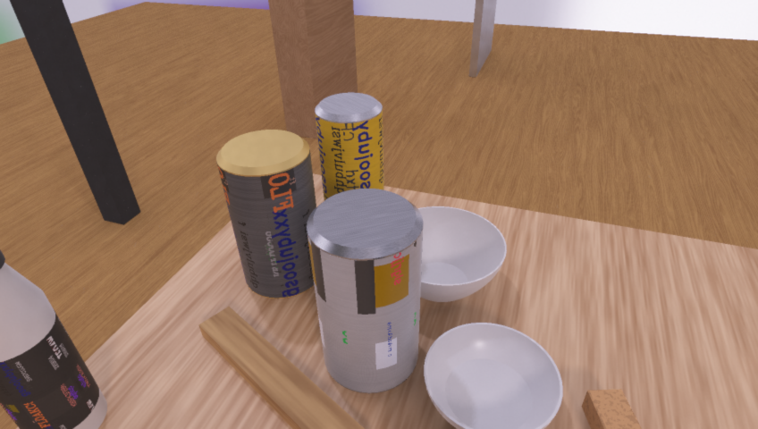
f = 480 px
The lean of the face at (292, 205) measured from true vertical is 0°.
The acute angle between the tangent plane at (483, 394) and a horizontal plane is 0°.
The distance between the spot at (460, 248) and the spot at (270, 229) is 6 in.
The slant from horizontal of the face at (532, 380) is 42°.
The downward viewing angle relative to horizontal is 35°.
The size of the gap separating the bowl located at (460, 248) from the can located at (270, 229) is 2 in.
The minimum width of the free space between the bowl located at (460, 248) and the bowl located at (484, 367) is 1 in.
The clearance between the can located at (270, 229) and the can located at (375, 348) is 2 in.
